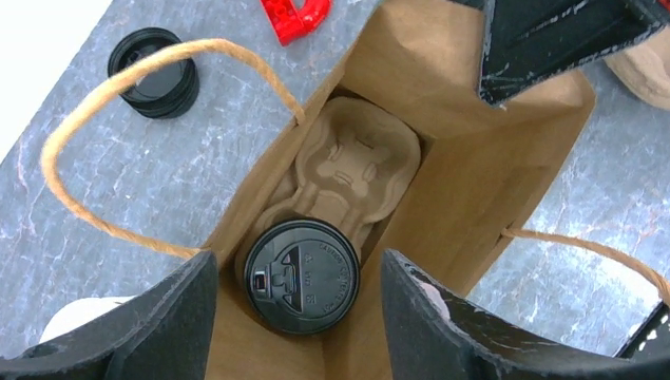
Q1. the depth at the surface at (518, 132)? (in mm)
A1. About 264 millimetres.

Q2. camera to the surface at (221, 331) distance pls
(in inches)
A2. About 11.6 inches.

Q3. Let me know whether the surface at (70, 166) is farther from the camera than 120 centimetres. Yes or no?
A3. No.

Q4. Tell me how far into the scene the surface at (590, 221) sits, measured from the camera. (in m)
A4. About 0.428 metres.

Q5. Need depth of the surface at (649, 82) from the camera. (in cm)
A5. About 37.2 centimetres.

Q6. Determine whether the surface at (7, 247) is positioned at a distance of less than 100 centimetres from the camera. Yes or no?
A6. Yes.

